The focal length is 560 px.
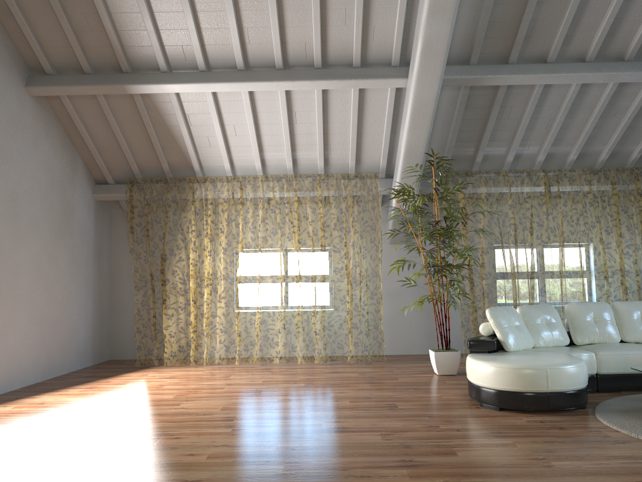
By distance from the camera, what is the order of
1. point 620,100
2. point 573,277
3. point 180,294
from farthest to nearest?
point 180,294
point 573,277
point 620,100

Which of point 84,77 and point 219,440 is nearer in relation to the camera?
point 219,440

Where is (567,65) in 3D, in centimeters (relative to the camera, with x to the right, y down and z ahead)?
(271, -192, 610)

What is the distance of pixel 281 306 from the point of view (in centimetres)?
1490

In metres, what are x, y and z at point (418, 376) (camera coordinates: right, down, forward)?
(1.08, 1.50, 6.15)

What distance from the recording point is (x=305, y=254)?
49.2 ft

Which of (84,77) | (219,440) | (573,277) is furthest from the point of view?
(573,277)

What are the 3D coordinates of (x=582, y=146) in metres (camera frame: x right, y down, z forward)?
(3.45, -1.24, 7.33)

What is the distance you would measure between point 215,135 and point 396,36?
2.65 m

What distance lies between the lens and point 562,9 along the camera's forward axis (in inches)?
222

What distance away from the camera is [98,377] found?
6558 millimetres

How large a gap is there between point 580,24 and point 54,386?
22.1 ft

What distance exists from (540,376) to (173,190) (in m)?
14.1

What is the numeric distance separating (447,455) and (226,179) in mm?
13596

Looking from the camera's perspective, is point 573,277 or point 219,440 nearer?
point 219,440

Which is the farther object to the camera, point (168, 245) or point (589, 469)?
point (168, 245)

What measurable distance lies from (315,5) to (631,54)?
349 centimetres

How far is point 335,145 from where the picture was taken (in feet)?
24.1

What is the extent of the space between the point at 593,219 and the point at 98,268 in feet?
31.0

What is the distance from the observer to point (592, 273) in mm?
12084

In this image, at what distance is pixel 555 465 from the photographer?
9.90 ft

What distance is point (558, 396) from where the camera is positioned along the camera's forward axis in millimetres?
4227

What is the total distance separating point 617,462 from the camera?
3.04 metres
